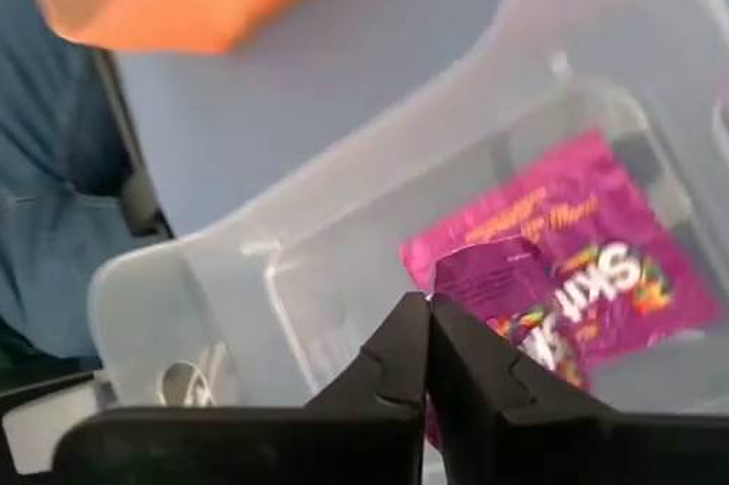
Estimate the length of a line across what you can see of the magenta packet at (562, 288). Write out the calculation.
Physical size ≈ 6.5 cm
Endpoints: (499, 189), (608, 359)
Size in the image = √((608 − 499)² + (359 − 189)²) = 202 px
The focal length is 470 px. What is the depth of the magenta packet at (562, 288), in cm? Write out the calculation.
Depth = focal length × physical size / size in the image = 470 × 6.5 / 202 = 15.1 cm
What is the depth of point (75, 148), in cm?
54.3
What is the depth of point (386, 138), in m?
0.19
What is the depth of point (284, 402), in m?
0.23
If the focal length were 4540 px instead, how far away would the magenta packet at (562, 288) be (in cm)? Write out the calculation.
Depth = focal length × physical size / size in the image = 4540 × 6.5 / 202 = 146.1 cm
